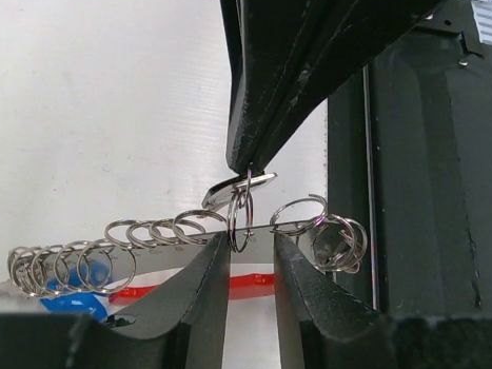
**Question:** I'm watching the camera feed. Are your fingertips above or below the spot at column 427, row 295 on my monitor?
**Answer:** In the 2D image, the fingertips are above the spot at column 427, row 295.

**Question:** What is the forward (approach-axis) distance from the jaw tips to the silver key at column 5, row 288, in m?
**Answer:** 0.021 m or so.

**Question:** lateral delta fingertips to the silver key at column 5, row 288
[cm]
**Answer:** 13.6 cm to the left, roughly.

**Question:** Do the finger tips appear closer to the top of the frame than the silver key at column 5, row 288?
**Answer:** Yes.

